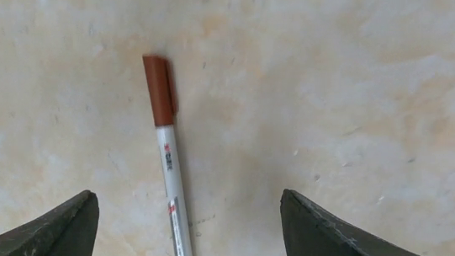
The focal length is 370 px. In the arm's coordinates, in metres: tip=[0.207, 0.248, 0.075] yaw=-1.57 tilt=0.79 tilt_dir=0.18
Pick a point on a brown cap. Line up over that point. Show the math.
Brown cap: at (161, 84)
Where the gripper would land: (212, 172)
Gap right in the image ≈ -0.029 m
Gap up in the image ≈ 0.050 m
Image right, in the arm's axes = (cos(yaw), sin(yaw)) = (cos(-1.57), sin(-1.57)) = (0.001, -1.000)
Image up, in the arm's axes = (-sin(yaw), cos(yaw)) = (1.000, 0.001)
Move = gap right · image right + gap up · image up = -0.029 · (0.001, -1.000) + 0.050 · (1.000, 0.001) = (0.050, 0.029) m
Goal = tip + move = (0.207, 0.248) + (0.050, 0.029) = (0.257, 0.277) m
Distance to move = √(0.050² + 0.029²) = 0.058 m
Lined up already (within 0.02 m)? 0.058 ≥ 0.02, so no
